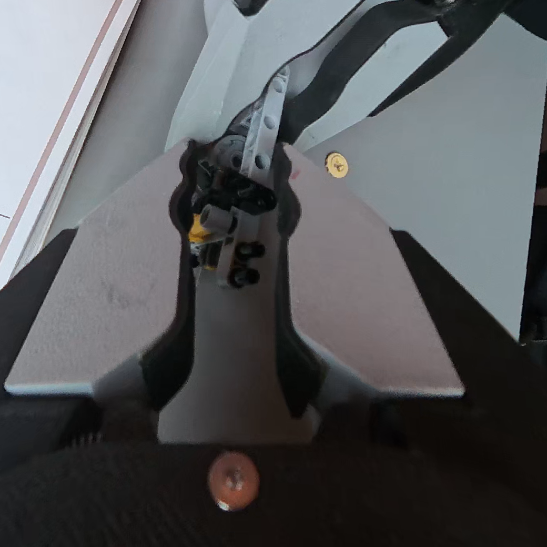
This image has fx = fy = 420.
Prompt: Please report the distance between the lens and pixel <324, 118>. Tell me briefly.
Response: The image puts pixel <324, 118> at a depth of 15.4 cm.

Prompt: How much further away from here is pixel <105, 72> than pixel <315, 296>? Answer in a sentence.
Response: Along the viewing axis, pixel <105, 72> lies beyond pixel <315, 296> by 5.9 cm.

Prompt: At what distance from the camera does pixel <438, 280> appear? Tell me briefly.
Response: Along the camera's viewing axis, pixel <438, 280> is 8.7 cm out.

